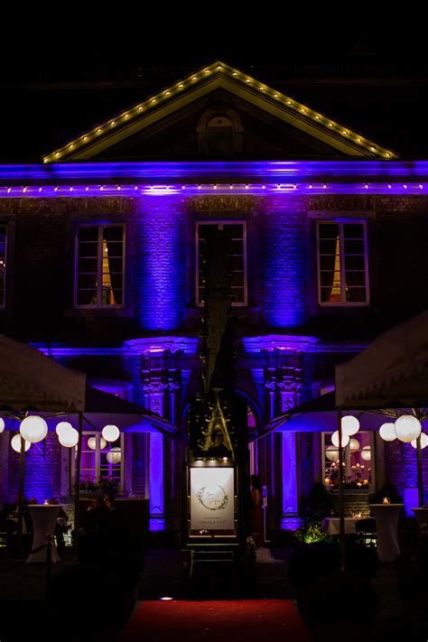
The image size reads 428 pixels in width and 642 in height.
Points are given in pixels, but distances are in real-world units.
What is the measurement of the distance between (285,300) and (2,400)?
1230 centimetres

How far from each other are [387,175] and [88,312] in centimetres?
741

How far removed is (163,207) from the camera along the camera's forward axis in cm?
2089

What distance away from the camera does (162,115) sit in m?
21.3

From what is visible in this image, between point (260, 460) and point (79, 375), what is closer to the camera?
point (79, 375)

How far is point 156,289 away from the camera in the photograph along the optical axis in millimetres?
20703

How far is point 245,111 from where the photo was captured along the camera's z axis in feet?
70.5

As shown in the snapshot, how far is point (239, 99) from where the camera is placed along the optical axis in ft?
70.5

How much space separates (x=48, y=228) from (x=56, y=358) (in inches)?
117

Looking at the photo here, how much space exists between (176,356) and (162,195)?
3666 mm

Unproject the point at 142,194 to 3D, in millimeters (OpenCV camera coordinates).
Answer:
(-1612, -2839, 20906)

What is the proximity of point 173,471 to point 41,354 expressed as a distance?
11137mm

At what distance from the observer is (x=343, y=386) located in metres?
9.45

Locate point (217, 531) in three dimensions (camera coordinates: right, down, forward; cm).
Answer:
(4, 276, 1222)

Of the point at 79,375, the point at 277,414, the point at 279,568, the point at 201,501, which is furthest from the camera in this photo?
the point at 277,414

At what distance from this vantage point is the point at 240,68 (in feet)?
70.3

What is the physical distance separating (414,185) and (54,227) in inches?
321

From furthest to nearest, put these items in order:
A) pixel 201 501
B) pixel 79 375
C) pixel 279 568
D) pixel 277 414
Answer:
pixel 277 414 > pixel 279 568 > pixel 201 501 > pixel 79 375

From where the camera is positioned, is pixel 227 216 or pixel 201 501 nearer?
pixel 201 501

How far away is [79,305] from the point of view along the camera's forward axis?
20.9 m

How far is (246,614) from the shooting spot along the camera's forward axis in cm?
1005

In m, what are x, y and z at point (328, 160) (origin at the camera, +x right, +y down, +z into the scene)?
(2.54, -3.58, 20.73)

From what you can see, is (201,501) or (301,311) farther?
(301,311)
